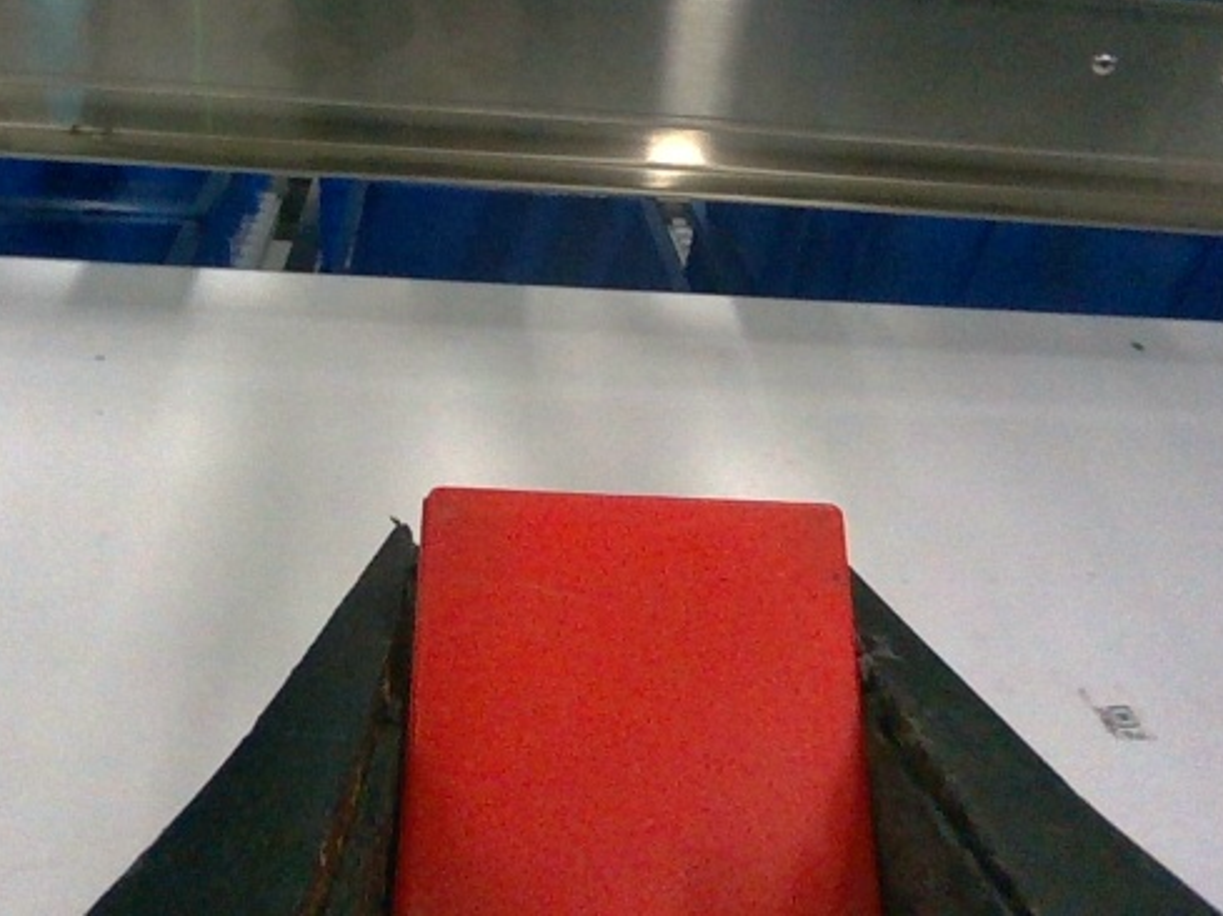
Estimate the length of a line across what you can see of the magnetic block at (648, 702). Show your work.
Real size: about 3.4 cm
Endpoints: (411, 702), (861, 702)
Size in pixels = 861 - 411 = 450 px
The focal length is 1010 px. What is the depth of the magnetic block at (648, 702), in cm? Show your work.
Distance = focal length * real size / size in pixels = 1010 * 3.4 / 450 = 7.6 cm
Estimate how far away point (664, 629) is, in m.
0.079
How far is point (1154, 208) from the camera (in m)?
0.450
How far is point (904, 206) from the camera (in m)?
0.445
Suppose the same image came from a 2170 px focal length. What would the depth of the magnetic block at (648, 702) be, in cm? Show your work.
Distance = focal length * real size / size in pixels = 2170 * 3.4 / 450 = 16.4 cm
